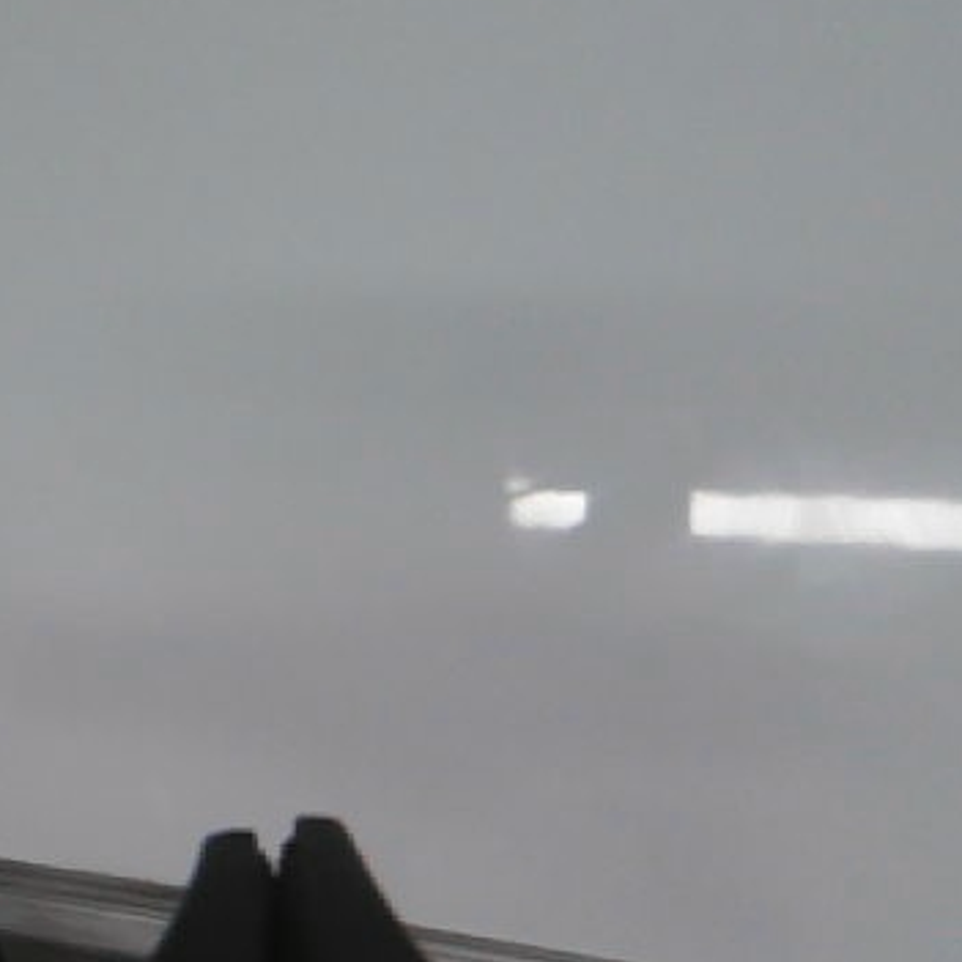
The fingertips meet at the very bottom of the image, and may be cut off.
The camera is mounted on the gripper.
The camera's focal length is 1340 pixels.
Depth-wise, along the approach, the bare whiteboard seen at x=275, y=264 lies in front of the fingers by 200 millimeters.
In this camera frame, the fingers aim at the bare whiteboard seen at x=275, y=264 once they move up.
